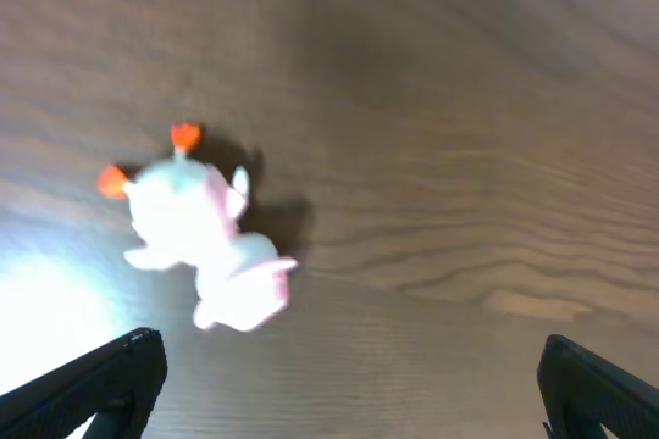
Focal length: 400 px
**Question:** Compared with the jaws, is the pink toy on the left or the right?
**Answer:** Left, no doubt.

**Question:** How far in front of the tool tip does the pink toy sit along the gripper's axis, ignoring sideways offset? Roughly is fine.
**Answer:** Around 4 inches to go.

